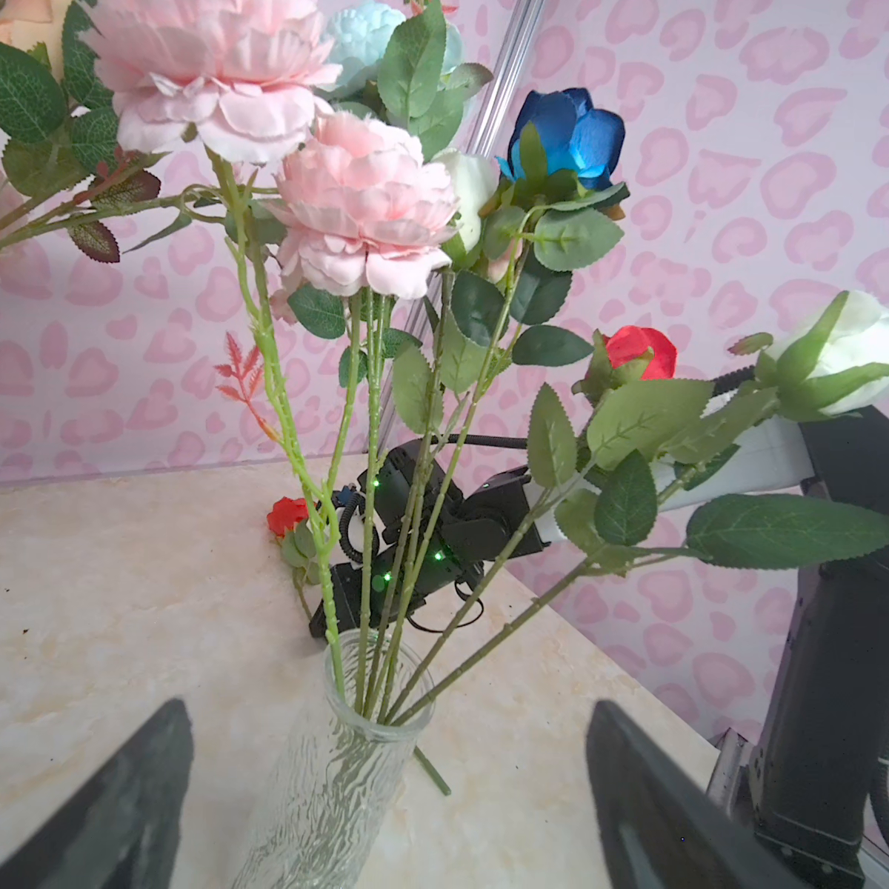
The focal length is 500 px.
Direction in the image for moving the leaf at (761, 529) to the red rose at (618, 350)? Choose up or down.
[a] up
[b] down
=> [a] up
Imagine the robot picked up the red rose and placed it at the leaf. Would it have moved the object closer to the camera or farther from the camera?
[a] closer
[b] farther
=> [a] closer
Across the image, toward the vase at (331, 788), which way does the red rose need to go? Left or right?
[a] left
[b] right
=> [a] left
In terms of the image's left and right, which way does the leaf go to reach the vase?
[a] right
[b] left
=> [b] left
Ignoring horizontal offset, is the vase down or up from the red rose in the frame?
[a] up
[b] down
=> [b] down
